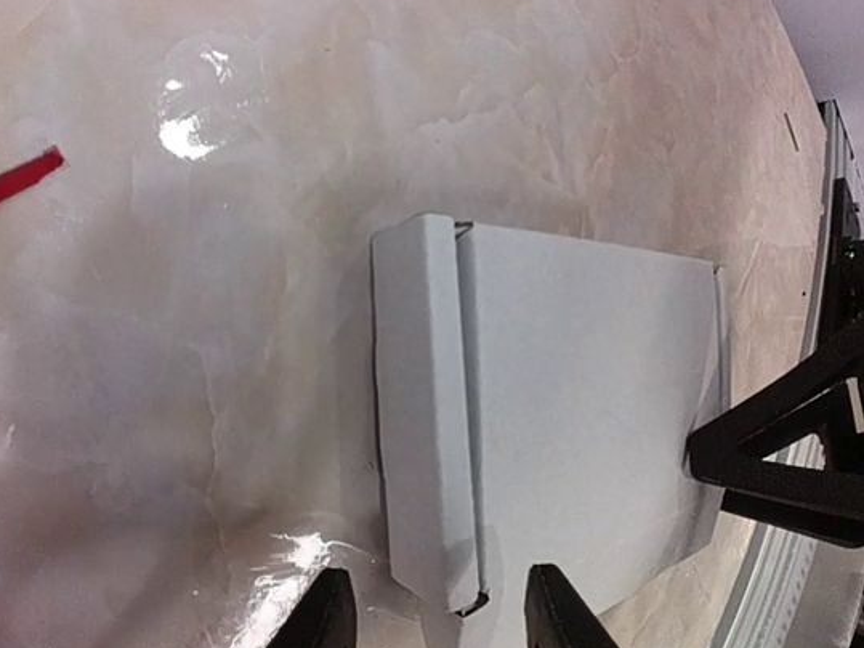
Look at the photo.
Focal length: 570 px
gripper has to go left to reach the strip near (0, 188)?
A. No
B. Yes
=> B. Yes
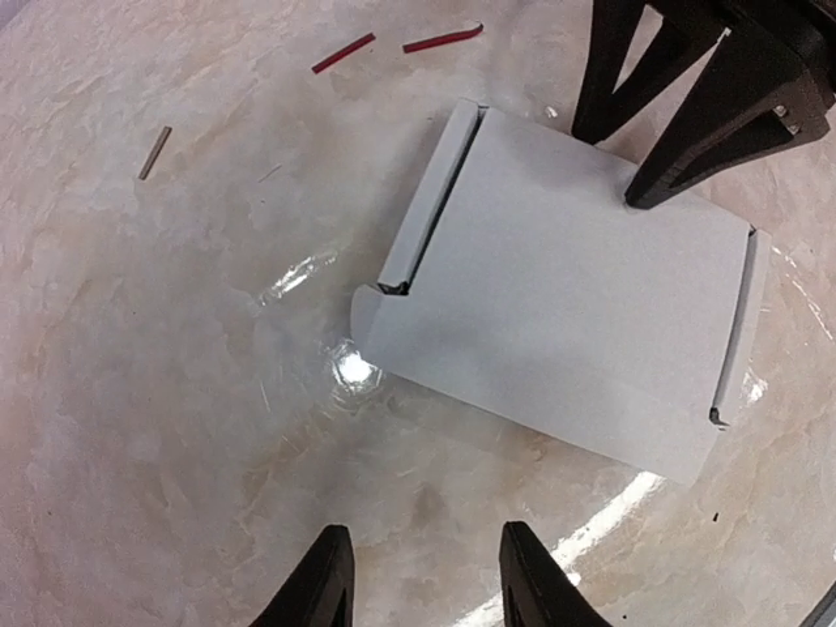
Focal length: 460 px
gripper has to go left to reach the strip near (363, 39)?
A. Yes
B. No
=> A. Yes
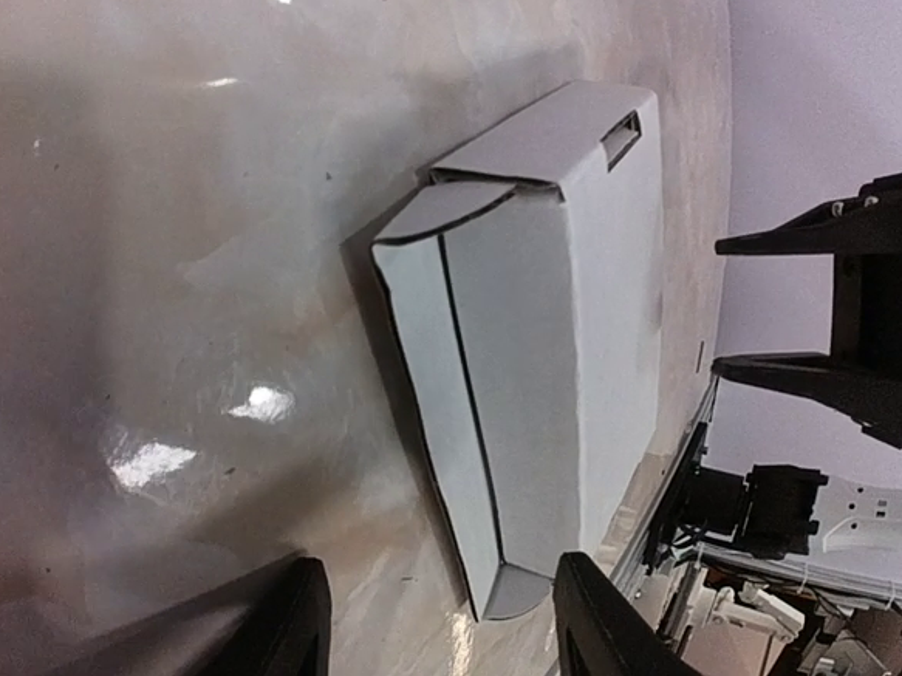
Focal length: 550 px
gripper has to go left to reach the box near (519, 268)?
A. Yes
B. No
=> B. No
